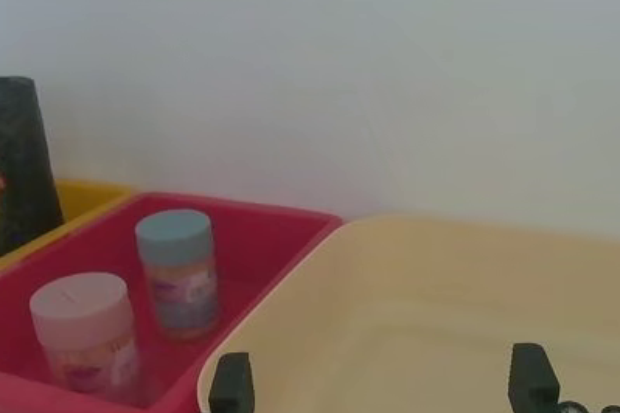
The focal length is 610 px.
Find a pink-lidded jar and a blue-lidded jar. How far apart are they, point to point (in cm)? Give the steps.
Pink-lidded jar: pixel (83, 314), depth ≈ 30.6 cm
Blue-lidded jar: pixel (173, 238), depth ≈ 38.7 cm
Gap in the image plane ≈ 4.6 cm
Depth gap = 38.7 - 30.6 = 8.1 cm
Distance = sqrt(gap in the image plane^2 + depth gap^2) = sqrt(4.6^2 + 8.1^2) = 9.3 cm
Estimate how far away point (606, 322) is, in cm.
40.0
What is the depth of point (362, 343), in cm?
41.3
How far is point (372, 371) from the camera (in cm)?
39.0
